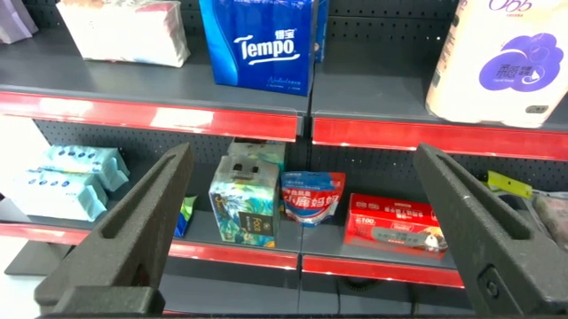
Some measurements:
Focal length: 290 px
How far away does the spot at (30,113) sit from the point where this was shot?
I'd say 477 mm.
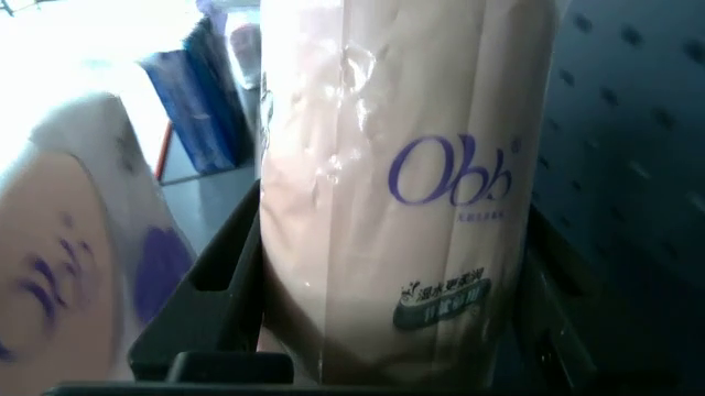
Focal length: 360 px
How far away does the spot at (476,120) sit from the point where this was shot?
I'd say 72 mm.
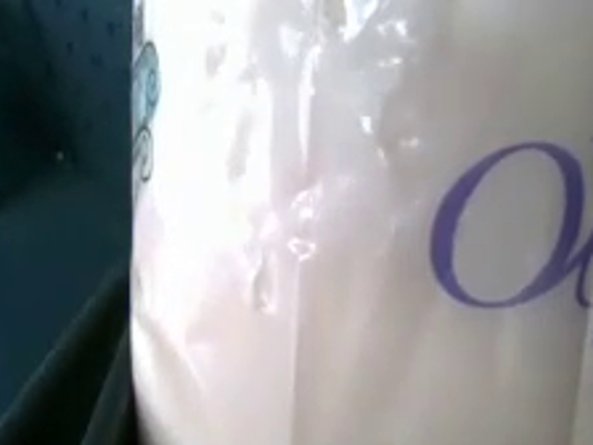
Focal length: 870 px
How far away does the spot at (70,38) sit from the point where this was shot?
I'd say 477 mm.
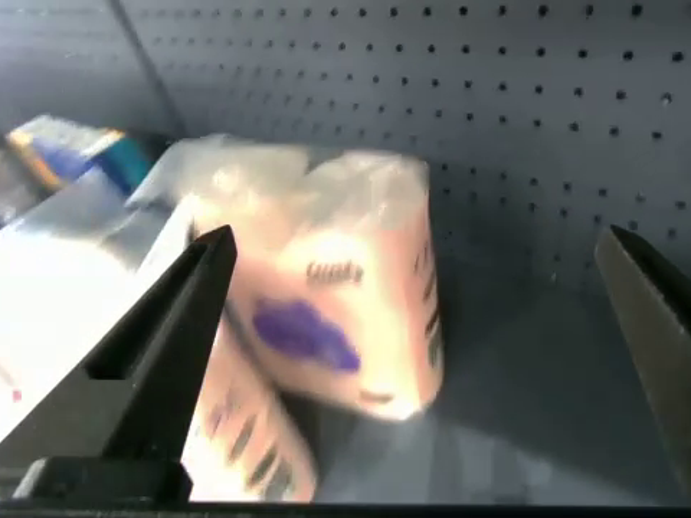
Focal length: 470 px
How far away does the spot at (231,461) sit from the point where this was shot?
I'd say 240 mm.
